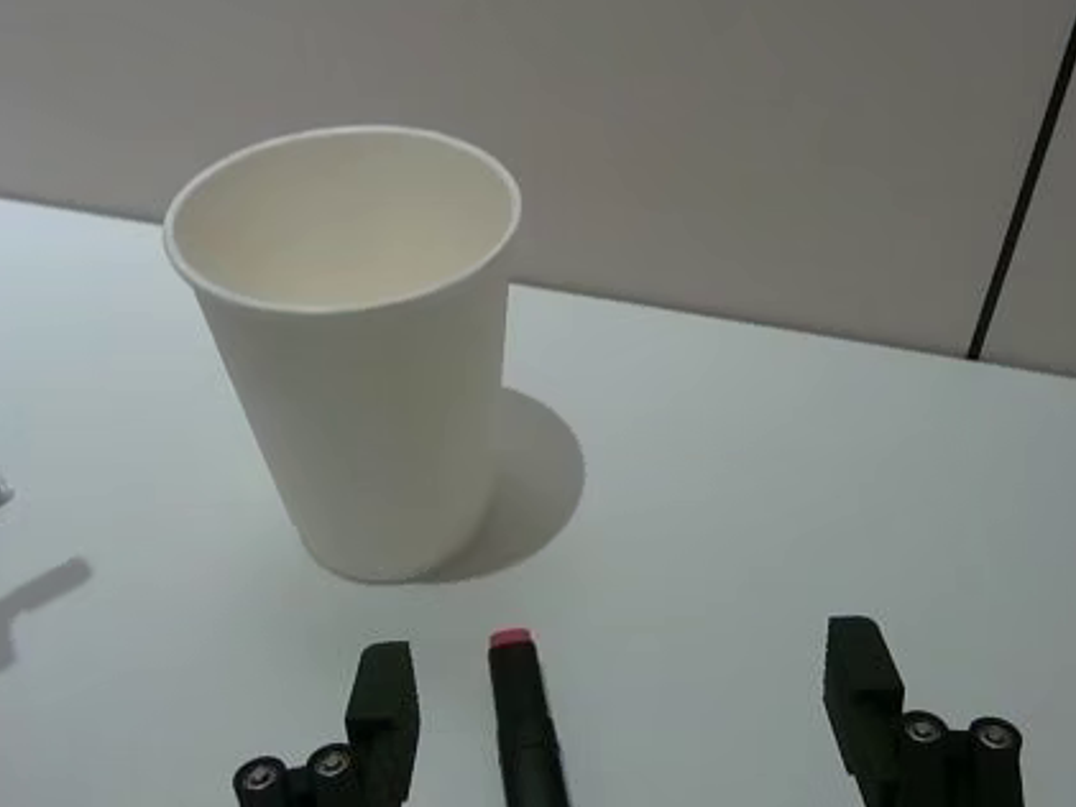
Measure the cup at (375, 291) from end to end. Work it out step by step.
True size ≈ 12.1 cm
Opposite edges: (302, 133), (480, 518)
Size in the image = sqrt((480 - 302)^2 + (518 - 133)^2) = 424 px
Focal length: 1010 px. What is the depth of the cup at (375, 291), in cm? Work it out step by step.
Distance = focal length * true size / size in the image = 1010 * 12.1 / 424 = 28.8 cm
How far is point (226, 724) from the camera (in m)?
0.268
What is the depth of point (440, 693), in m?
0.275
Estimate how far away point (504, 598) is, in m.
0.296
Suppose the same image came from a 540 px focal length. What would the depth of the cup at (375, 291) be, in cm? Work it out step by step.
Distance = focal length * true size / size in the image = 540 * 12.1 / 424 = 15.4 cm
